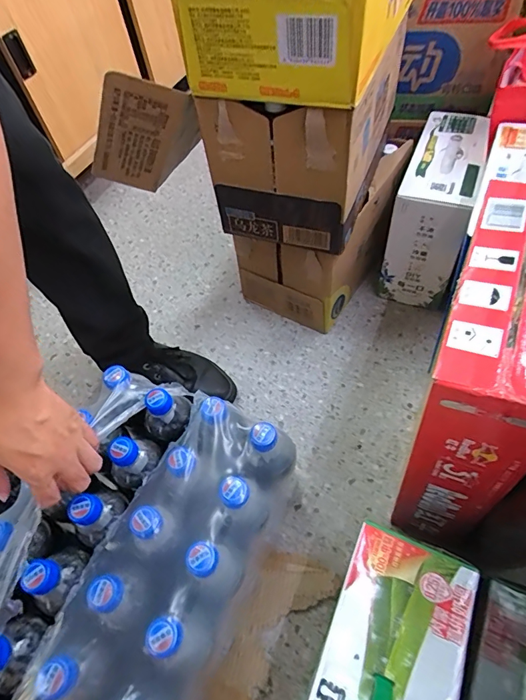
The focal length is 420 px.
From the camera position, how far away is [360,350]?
2.639ft

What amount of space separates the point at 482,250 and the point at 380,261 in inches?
17.12

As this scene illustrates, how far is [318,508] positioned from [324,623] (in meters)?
0.149

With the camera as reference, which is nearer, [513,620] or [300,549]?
[513,620]

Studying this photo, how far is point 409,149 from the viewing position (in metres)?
0.771

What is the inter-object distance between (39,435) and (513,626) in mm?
459

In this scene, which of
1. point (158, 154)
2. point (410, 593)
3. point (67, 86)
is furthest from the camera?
point (67, 86)

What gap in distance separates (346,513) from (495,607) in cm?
26.3

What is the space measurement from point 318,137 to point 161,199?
69.6 cm

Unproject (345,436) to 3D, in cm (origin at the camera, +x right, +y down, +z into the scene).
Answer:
(14.0, 14.6, 71.2)

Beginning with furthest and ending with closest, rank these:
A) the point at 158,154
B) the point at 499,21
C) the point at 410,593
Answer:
the point at 499,21 > the point at 158,154 > the point at 410,593

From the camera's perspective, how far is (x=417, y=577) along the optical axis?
415 mm

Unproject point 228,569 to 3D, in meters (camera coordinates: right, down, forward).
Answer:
(-0.036, 0.228, 0.438)

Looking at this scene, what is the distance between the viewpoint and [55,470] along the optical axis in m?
0.378

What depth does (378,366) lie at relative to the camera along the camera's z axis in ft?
2.568

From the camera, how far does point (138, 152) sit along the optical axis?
60.0cm

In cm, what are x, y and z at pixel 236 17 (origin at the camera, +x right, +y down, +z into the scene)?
(-2.7, -33.7, 42.6)

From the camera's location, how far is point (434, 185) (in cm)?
67.7

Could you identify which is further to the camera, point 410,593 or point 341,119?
point 341,119

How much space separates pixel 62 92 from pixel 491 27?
2.930 ft

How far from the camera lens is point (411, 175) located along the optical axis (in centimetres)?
69.9

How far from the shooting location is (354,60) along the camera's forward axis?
0.425 meters
